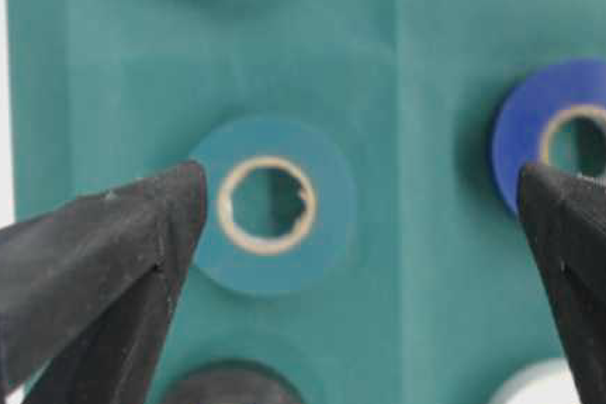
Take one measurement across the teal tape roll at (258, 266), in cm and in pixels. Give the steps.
Actual size ≈ 7.1 cm
Opposite edges: (271, 117), (276, 294)
Apparent size = √((276 - 271)² + (294 - 117)²) = 177 px
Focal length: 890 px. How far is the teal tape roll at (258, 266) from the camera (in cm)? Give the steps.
Depth = focal length · actual size / apparent size = 890 · 7.1 / 177 = 35.7 cm
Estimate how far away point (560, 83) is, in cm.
36.1
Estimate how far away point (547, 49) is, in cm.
38.0
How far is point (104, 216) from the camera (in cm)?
12.8
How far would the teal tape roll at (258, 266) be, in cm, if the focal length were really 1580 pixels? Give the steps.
Depth = focal length · actual size / apparent size = 1580 · 7.1 / 177 = 63.4 cm
